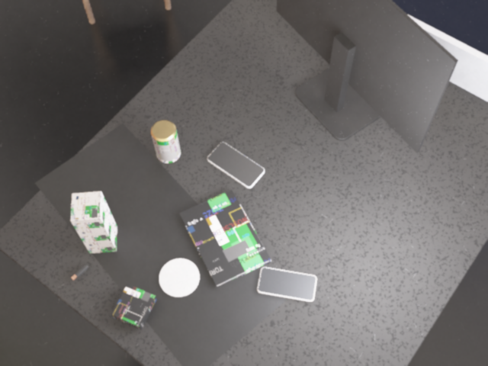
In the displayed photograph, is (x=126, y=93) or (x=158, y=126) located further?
(x=126, y=93)

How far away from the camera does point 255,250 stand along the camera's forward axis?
5.431ft

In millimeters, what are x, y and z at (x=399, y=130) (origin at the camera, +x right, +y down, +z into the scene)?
(396, -135, 1667)

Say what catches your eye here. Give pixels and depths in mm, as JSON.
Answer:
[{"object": "can", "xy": [165, 141], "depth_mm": 1693}, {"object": "coaster", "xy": [179, 277], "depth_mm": 1635}]

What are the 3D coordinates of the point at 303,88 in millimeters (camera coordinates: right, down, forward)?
(171, -275, 1897)

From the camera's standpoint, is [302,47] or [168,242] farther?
[302,47]

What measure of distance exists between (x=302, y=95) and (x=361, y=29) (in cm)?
35.5

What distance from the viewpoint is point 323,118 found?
184.6 cm

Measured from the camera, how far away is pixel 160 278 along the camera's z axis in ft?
5.364

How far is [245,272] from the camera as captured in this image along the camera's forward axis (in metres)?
1.640

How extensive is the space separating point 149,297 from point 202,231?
0.719 feet

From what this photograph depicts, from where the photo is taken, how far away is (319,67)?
1.943 meters

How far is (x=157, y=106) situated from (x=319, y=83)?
474 millimetres

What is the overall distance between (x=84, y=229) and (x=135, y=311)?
23.2 cm

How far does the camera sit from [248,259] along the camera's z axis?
1.644 meters

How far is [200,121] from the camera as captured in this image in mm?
1859

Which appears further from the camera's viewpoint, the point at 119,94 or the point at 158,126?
the point at 119,94

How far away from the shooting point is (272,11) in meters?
2.050
